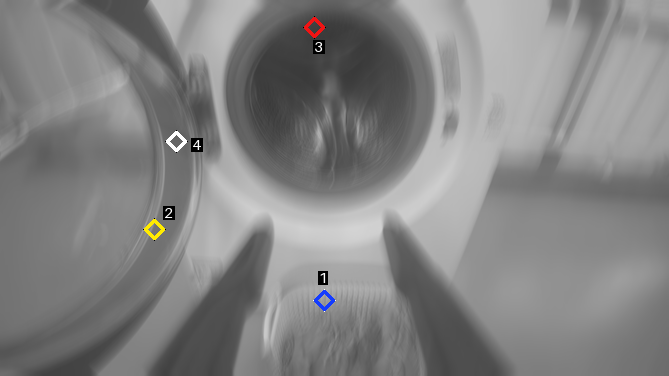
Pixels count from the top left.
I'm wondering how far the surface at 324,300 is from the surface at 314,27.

about 52.6cm

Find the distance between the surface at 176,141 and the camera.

about 32.4cm

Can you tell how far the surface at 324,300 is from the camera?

about 58.5cm

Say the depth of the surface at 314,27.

about 37.0cm

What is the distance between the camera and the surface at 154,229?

about 31.7cm

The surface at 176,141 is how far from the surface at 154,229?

about 11.4cm

